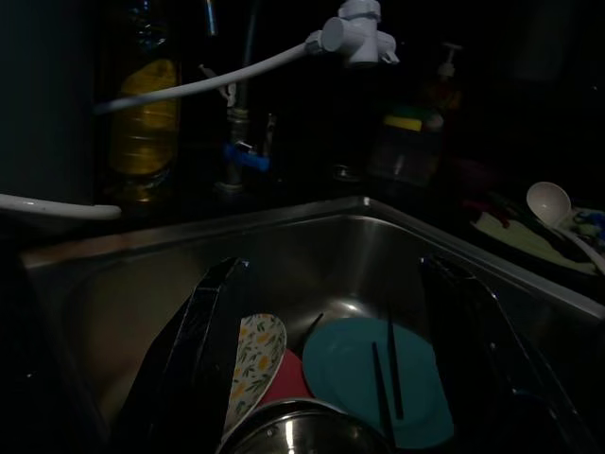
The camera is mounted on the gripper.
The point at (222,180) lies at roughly 490 mm from the camera.
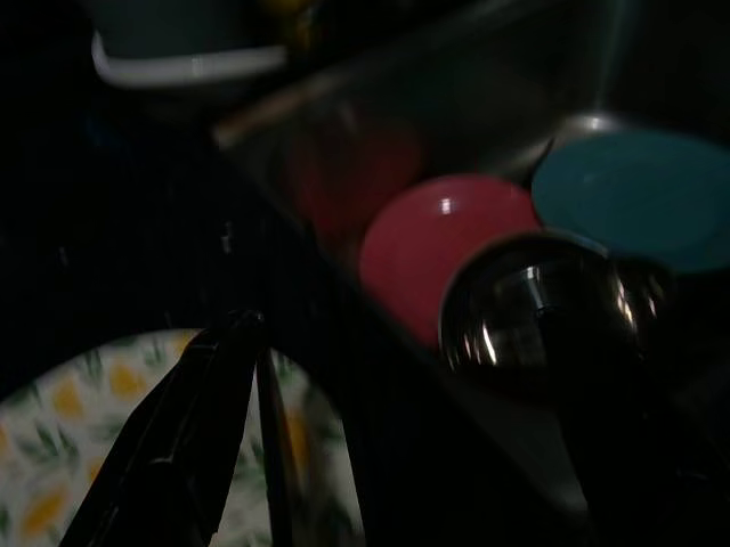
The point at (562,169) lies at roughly 490 mm from the camera.
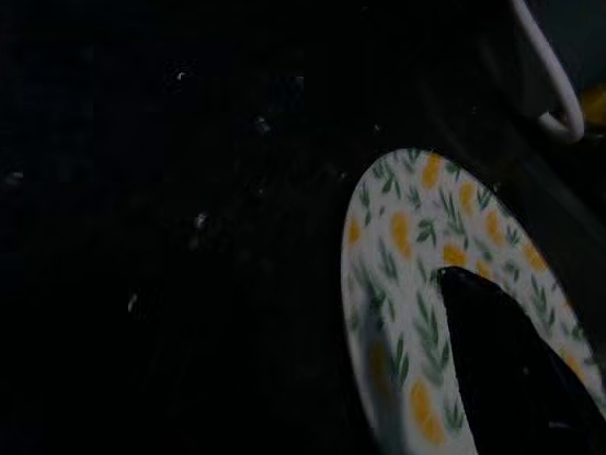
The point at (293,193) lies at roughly 158 mm from the camera.
